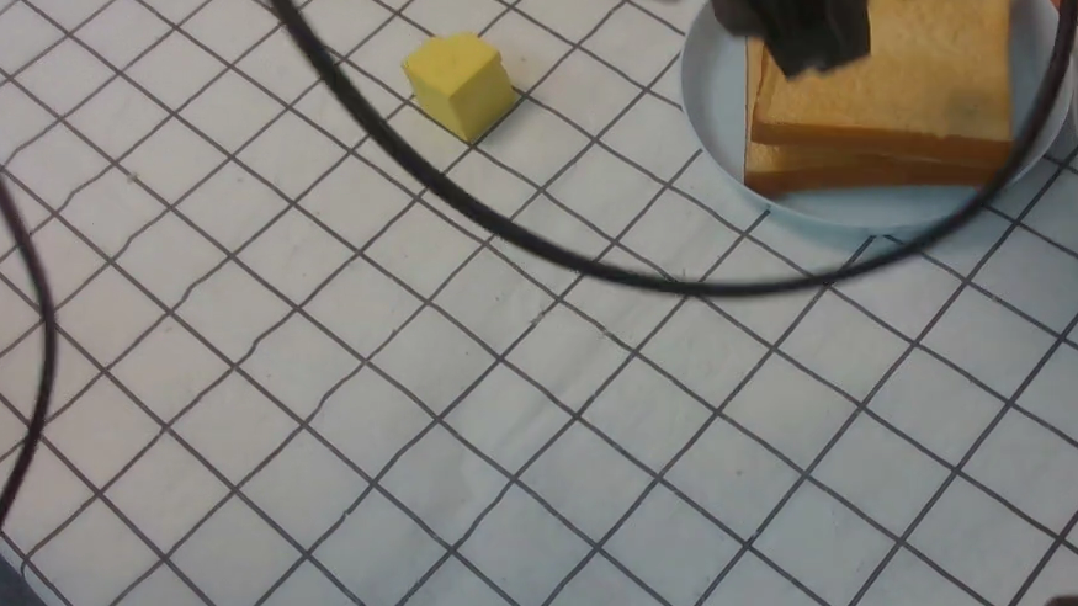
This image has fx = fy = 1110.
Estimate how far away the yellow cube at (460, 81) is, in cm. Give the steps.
Actual size ≈ 5.1 cm
Endpoints: (426, 113), (495, 49)
Size in pixels = √((495 − 426)² + (113 − 49)²) = 94 px
Distance from the camera = focal length × actual size / size in pixels = 1110 × 5.1 / 94 = 60.2 cm
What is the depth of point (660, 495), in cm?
48.4
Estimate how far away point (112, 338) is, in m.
0.558
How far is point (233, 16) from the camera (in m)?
0.654
